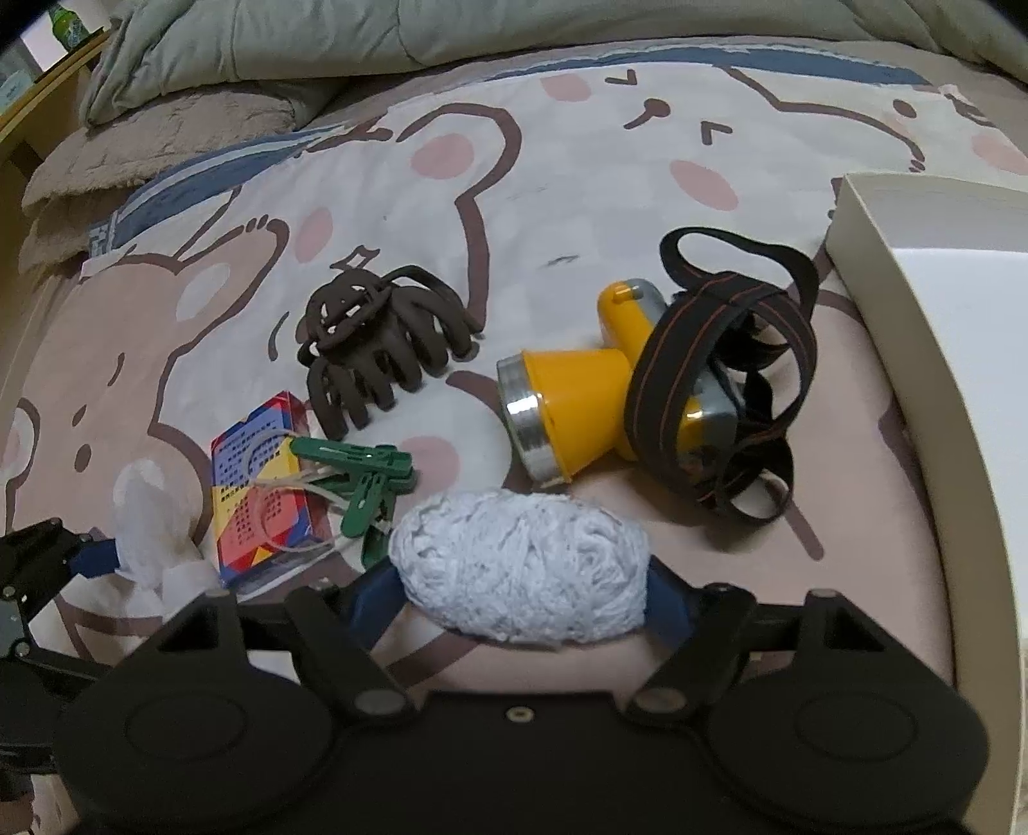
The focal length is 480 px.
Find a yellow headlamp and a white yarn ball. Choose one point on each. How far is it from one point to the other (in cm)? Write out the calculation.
Yellow headlamp: at (578, 404), depth ≈ 14.9 cm
White yarn ball: at (520, 566), depth ≈ 11.2 cm
Difference across the image ≈ 4.5 cm
Depth difference = 14.9 − 11.2 = 3.7 cm
Straight-line distance = √(difference across the image² + depth difference²) = √(4.5² + 3.7²) = 5.8 cm
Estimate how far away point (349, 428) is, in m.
0.215
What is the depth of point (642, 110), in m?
0.249
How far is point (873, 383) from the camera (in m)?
0.165
